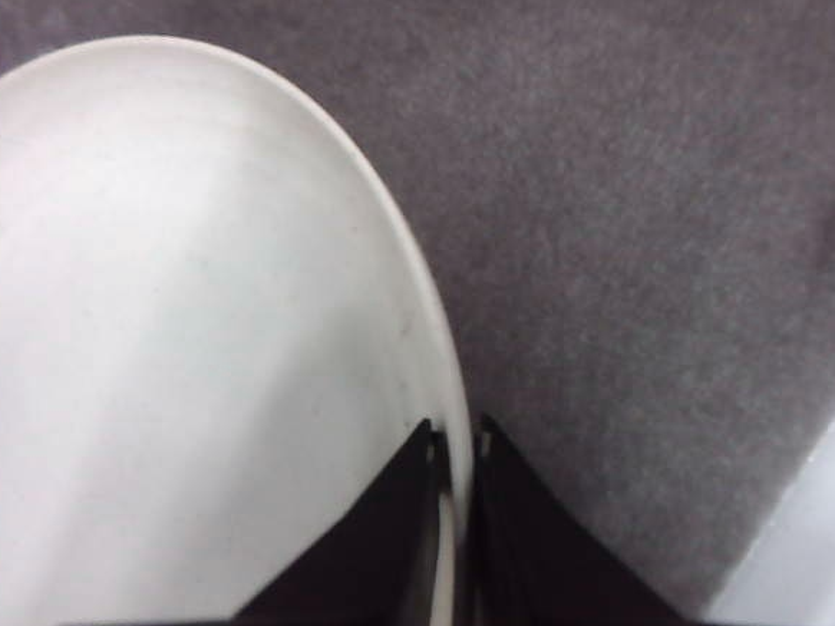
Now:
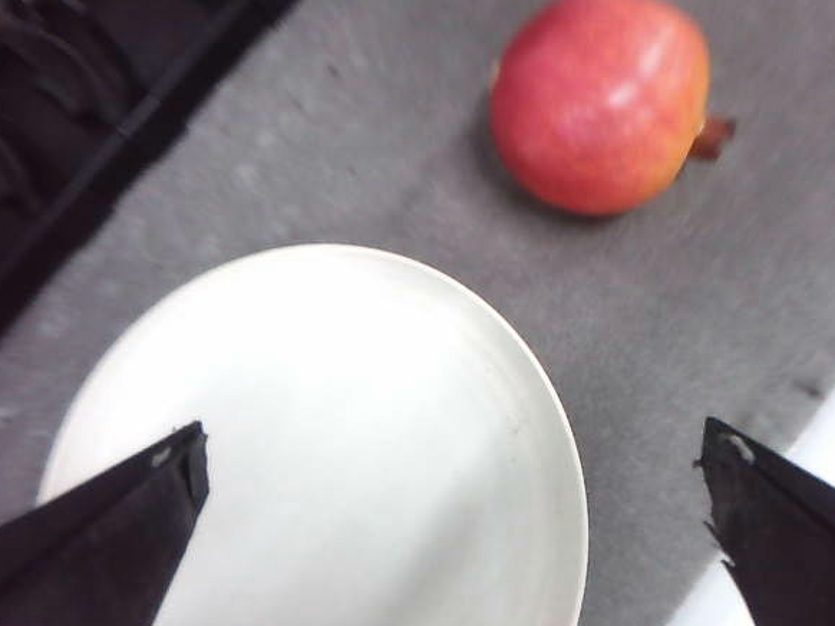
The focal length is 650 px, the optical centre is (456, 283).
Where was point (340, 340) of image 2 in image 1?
[143, 209]
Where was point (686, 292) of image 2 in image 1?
[702, 2]
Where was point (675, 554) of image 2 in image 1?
[719, 476]
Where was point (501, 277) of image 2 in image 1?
[377, 53]
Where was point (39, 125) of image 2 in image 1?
out of view
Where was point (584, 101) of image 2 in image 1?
out of view
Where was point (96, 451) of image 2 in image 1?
out of view
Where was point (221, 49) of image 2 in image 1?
out of view
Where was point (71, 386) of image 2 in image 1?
out of view
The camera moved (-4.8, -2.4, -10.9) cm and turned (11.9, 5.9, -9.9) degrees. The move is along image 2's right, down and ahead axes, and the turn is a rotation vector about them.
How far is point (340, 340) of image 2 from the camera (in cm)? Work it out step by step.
In image 1: (143, 209)
Lens distortion: small
Without the rotation = (143, 209) rotated by (-11.9, -5.9, 9.9) degrees = (67, 282)
Parallax in x = 67 - 340 = -273 px
Pixels from centre = 67 - 456 = -389 px
Depth = (focal length * move right - pixels from centre * move ahead) / parallax = (650 * (-4.8) - (-389) * (-10.9)) / (-273) = (-3120 - 4240.1) / (-273) = -7360.1 / (-273) = 27.0 cm
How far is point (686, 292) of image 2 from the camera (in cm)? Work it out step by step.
In image 1: (702, 2)
Lens distortion: small
Without the rotation = (702, 2) rotated by (-11.9, -5.9, 9.9) degrees = (646, 193)
Parallax in y = 193 - 292 = -99 px
Pixels from centre = 193 - 283 = -90 px
Depth = (focal length * move down - pixels from centre * move ahead) / parallax = (650 * (-2.4) - (-90) * (-10.9)) / (-99) = (-1560 - 981) / (-99) = -2541 / (-99) = 25.7 cm
